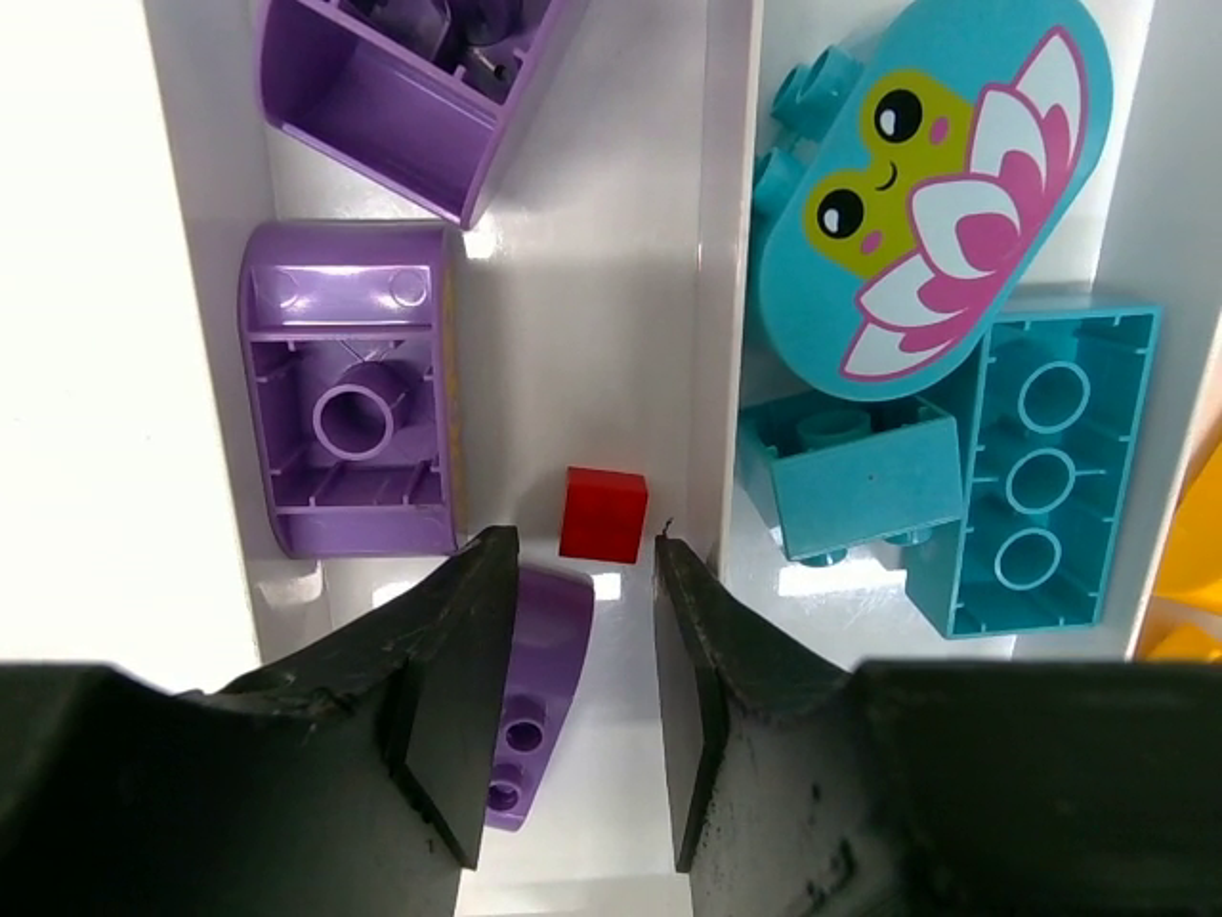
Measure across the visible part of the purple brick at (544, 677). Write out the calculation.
True size ≈ 5.3 cm
Edges: (524, 821), (560, 570)
Apparent size = √((560 - 524)² + (821 - 570)²) = 254 px
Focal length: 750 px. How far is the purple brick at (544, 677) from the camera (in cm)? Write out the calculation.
Distance from the camera = focal length × true size / apparent size = 750 × 5.3 / 254 = 15.6 cm
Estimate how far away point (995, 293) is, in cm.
11.5
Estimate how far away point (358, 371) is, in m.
0.13
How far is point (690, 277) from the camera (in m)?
0.14
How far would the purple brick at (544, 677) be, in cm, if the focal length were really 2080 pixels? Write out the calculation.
Distance from the camera = focal length × true size / apparent size = 2080 × 5.3 / 254 = 43.4 cm
